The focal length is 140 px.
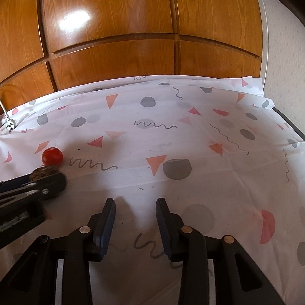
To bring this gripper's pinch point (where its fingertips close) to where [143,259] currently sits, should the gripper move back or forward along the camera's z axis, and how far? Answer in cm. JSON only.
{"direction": "back", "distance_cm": 4.0}

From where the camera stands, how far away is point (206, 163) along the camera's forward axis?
0.159 m

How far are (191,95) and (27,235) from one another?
0.346 metres

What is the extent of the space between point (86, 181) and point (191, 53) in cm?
44.7

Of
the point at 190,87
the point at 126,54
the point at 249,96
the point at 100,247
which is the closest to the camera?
the point at 100,247

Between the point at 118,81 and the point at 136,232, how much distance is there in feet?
1.273

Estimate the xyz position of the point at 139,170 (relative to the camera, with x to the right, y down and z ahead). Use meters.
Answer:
(-0.014, 0.019, 0.153)

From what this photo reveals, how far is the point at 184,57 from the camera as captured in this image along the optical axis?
0.367 meters

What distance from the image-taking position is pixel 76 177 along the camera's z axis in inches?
5.63

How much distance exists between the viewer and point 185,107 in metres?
0.271

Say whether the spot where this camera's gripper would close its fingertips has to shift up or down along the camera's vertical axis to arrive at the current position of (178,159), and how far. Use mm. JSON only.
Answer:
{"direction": "up", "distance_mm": 39}

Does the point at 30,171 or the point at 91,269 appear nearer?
the point at 91,269

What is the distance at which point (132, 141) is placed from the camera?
0.633 ft

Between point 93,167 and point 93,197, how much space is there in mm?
41

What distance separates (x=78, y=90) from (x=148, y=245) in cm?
42.1

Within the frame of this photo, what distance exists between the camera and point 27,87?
0.311 metres

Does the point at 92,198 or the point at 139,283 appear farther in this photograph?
the point at 92,198

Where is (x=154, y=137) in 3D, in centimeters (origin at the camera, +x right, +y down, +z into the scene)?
(0.3, -2.1, 20.0)

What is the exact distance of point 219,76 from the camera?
417 millimetres

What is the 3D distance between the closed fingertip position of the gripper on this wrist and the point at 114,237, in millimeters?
38

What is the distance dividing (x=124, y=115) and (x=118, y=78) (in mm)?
195

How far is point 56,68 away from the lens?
1.026 feet

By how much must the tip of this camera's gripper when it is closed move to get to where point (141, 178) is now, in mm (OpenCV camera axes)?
(3, -20, 18)

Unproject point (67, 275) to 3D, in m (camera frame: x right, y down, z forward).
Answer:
(-0.033, 0.050, 0.035)

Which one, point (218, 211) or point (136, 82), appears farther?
point (136, 82)

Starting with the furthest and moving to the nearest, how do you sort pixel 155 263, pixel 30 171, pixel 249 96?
1. pixel 249 96
2. pixel 30 171
3. pixel 155 263

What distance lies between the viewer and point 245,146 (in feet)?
0.610
